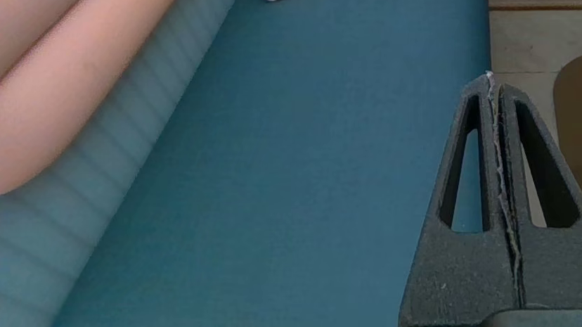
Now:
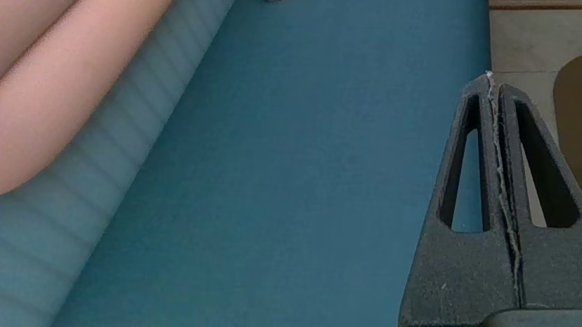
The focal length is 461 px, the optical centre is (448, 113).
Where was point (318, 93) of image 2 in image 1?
[318, 93]
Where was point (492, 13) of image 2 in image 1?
[492, 14]
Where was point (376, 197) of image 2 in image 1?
[376, 198]
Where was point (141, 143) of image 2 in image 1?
[142, 144]
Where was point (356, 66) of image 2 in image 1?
[356, 66]
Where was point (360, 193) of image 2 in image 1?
[360, 193]
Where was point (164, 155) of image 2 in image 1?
[164, 155]
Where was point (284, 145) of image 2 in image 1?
[284, 146]
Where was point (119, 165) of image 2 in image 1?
[120, 165]
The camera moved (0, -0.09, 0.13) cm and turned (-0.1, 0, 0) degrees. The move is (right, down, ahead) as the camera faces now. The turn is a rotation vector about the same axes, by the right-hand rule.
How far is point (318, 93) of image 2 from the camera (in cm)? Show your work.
Match in image 1: (318, 93)
Lens distortion: small
Corrected for the turn = (318, 93) rotated by (0.1, 0, 0) degrees = (318, 92)
Shift in y = 92 − 93 = -1 px, too small to triangulate
Estimated depth ≈ 75.4 cm
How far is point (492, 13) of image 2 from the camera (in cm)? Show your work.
Match in image 1: (492, 14)
Lens distortion: small
Corrected for the turn = (492, 14) rotated by (0.1, 0, 0) degrees = (492, 13)
Shift in x = 492 − 492 = 0 px, too small to triangulate
Estimated depth ≈ 165.6 cm
